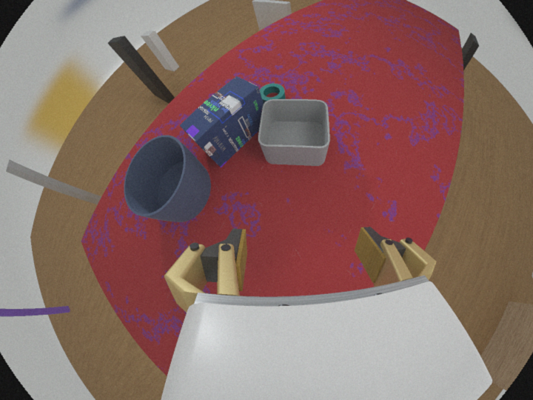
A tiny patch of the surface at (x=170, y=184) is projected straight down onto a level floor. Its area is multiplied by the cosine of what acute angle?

About 0°.

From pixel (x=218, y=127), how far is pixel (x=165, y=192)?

About 0.168 meters.

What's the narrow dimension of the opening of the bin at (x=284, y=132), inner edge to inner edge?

About 0.083 meters.

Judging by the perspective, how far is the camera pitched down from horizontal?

About 73°.

